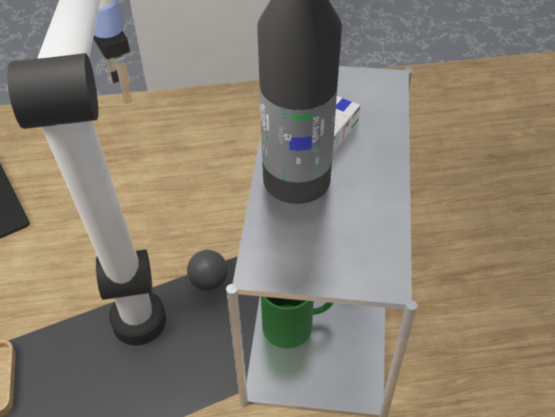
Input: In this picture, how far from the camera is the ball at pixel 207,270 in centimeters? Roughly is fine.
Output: 109cm
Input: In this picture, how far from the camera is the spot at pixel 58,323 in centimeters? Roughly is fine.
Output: 110cm
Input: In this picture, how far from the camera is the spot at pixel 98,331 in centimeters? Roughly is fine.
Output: 109cm
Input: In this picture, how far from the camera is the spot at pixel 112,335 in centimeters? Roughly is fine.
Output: 109cm
